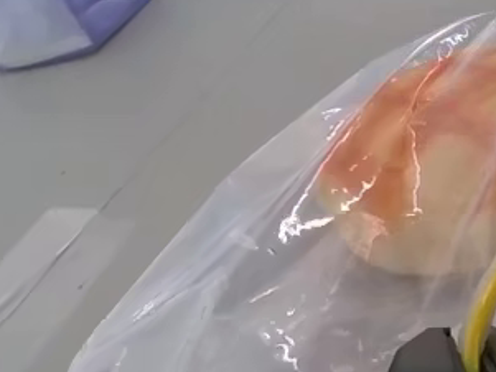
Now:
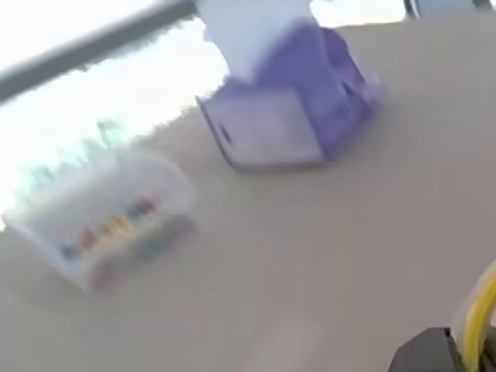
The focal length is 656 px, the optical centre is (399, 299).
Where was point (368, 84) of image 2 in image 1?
out of view
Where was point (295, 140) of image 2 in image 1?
[56, 29]
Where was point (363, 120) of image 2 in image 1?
[138, 5]
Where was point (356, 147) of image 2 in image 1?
[129, 31]
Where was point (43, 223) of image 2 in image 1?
out of view
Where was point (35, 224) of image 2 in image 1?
out of view
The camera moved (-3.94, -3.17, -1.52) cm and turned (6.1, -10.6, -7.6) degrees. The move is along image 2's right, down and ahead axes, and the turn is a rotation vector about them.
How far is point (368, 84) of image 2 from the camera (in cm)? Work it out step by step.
Same point in image 1: out of view, so can't triangulate
Depth: about 51.2 cm
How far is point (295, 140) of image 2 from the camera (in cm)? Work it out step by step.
Same point in image 1: (56, 29)
Lens distortion: too large to triangulate
Depth: about 46.3 cm
